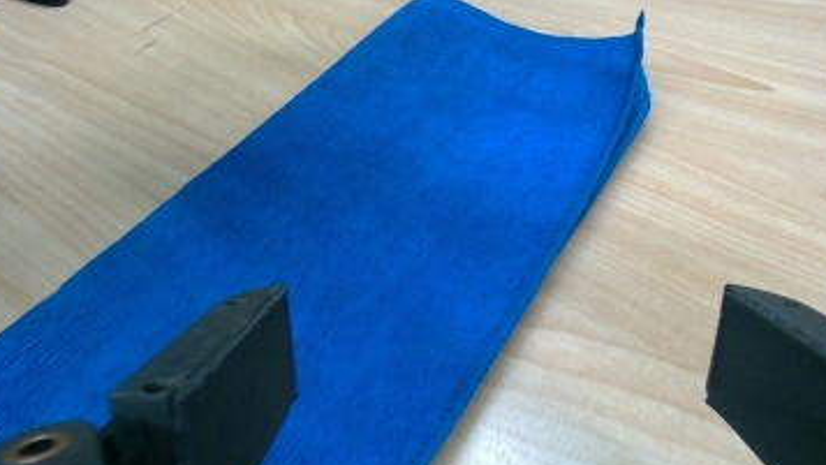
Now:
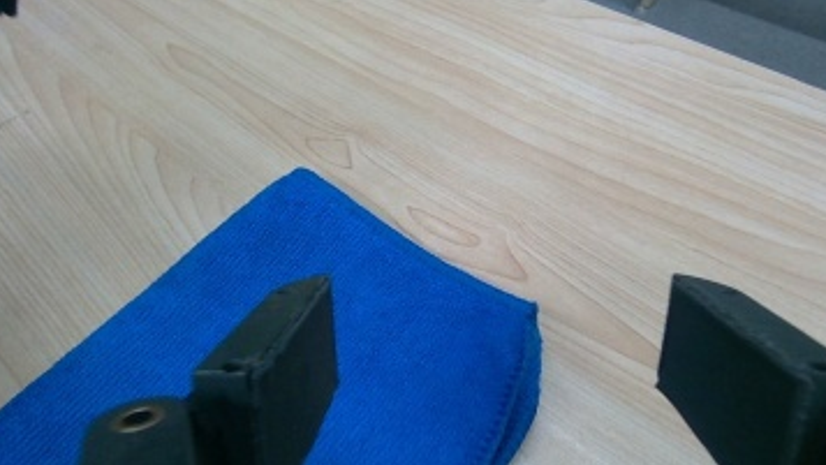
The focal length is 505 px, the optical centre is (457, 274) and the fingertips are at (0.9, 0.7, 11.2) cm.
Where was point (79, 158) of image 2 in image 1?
[233, 28]
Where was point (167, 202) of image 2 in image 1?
[313, 43]
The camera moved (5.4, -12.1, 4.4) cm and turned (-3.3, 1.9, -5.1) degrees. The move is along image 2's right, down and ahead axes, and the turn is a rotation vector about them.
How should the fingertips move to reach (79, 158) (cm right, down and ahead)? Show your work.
In image 1: (233, 28)
Lens distortion: small
With the camera's turn undone = (233, 28) rotated by (3.3, -1.9, 5.1) degrees = (230, -34)
Disparity in y = -34 - 158 = -192 px
Pixels from centre = -34 - 274 = -308 px
Depth = (focal length * move down - pixels from centre * move ahead) / disparity = (505 * (-12.1) - (-308) * 4.4) / (-192) = (-6110.5 - (-1355.2)) / (-192) = -4755.3 / (-192) = 24.8 cm
Right of the camera: about -18.8 cm
Down from the camera: about -5.8 cm
From the fingertips = (right, down, depth) - fingertips = (-18.8, -5.8, 24.8) - (0.9, 0.7, 11.2) = (-19.7, -6.5, 13.6) cm
Between the fingers? no
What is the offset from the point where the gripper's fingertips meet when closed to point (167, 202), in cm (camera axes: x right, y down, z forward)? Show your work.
In image 1: (313, 43)
Lens distortion: small
With the camera's turn undone = (313, 43) rotated by (3.3, -1.9, 5.1) degrees = (314, -9)
Disparity in y = -9 - 202 = -211 px
Pixels from centre = -9 - 274 = -283 px
Depth = (focal length * move down - pixels from centre * move ahead) / disparity = (505 * (-12.1) - (-283) * 4.4) / (-211) = (-6110.5 - (-1245.2)) / (-211) = -4865.3 / (-211) = 23.1 cm
Right of the camera = (x - centre x) * depth / focal length = (167 - 457) * 23.1 / 505 = -13.3 cm
Down from the camera = (y - centre y) * depth / focal length = (202 - 274) * 23.1 / 505 = -3.3 cm
From the fingertips = (right, down, depth) - fingertips = (-13.3, -3.3, 23.1) - (0.9, 0.7, 11.2) = (-14.2, -4.0, 11.9) cm
Between the fingers? no
